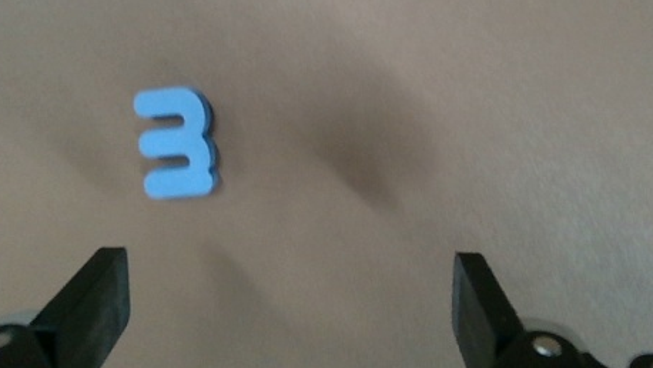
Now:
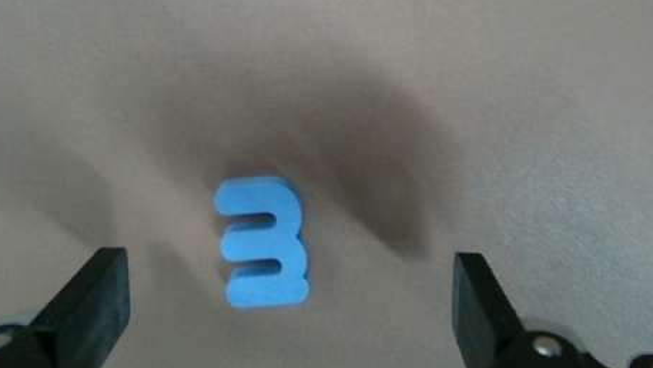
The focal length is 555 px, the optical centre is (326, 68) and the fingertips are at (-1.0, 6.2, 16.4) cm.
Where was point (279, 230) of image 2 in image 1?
[187, 130]
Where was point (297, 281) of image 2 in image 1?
[202, 175]
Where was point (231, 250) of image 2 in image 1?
[147, 147]
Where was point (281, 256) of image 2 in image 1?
[189, 152]
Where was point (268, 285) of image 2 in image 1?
[178, 179]
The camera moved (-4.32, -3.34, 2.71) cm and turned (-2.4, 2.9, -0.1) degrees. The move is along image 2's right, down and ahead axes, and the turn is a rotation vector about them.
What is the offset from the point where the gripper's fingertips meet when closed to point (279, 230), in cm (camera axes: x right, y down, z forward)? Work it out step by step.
Match in image 1: (187, 130)
Lens distortion: small
With the camera's turn undone = (187, 130) rotated by (2.4, -2.9, 0.1) degrees = (157, 107)
Parallax in y = 107 − 230 = -123 px
Pixels from centre = 107 − 68 = 39 px
Depth = (focal length × move down − pixels from centre × move ahead) / parallax = (555 × (-3.34) − 39 × 2.71) / (-123) = (-1853.7 − 105.69) / (-123) = -1959.39 / (-123) = 15.9 cm
Right of the camera = (x − centre x) × depth / focal length = (279 − 326) × 15.9 / 555 = -1.3 cm
Down from the camera = (y − centre y) × depth / focal length = (230 − 68) × 15.9 / 555 = 4.6 cm
From the fingertips = (right, down, depth) − fingertips = (-1.3, 4.6, 15.9) − (-1.0, 6.2, 16.4) = (-0.3, -1.6, -0.5) cm
Would closing now pinch that exact spot? maybe
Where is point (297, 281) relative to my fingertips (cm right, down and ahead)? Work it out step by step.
Match in image 1: (202, 175)
Lens distortion: small
With the camera's turn undone = (202, 175) rotated by (2.4, -2.9, 0.1) degrees = (173, 152)
Parallax in y = 152 − 281 = -129 px
Pixels from centre = 152 − 68 = 84 px
Depth = (focal length × move down − pixels from centre × move ahead) / parallax = (555 × (-3.34) − 84 × 2.71) / (-129) = (-1853.7 − 227.64) / (-129) = -2081.34 / (-129) = 16.1 cm
Right of the camera = (x − centre x) × depth / focal length = (297 − 326) × 16.1 / 555 = -0.8 cm
Down from the camera = (y − centre y) × depth / focal length = (281 − 68) × 16.1 / 555 = 6.2 cm
From the fingertips = (right, down, depth) − fingertips = (-0.8, 6.2, 16.1) − (-1.0, 6.2, 16.4) = (0.2, 0.0, -0.3) cm
Would closing now pinch that exact spot? yes
